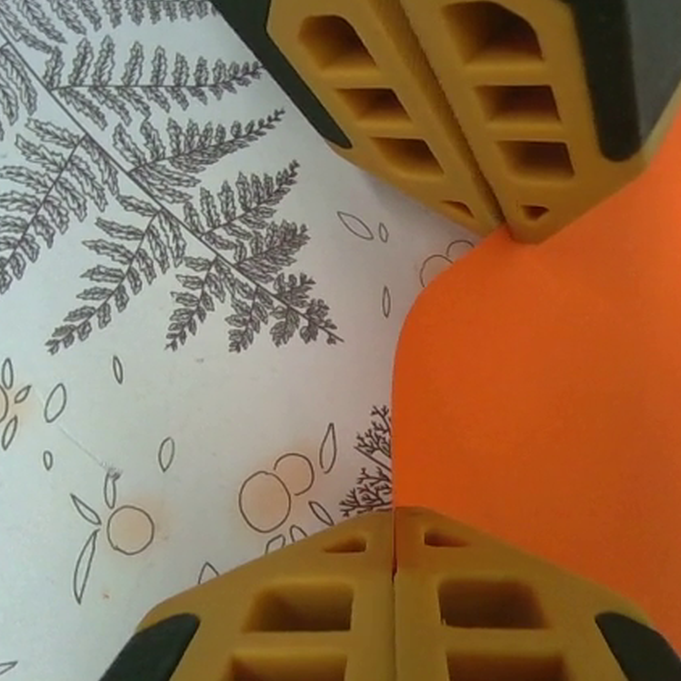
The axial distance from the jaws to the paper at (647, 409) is 4.7cm.
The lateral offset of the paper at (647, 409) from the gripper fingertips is 5.6cm to the right.
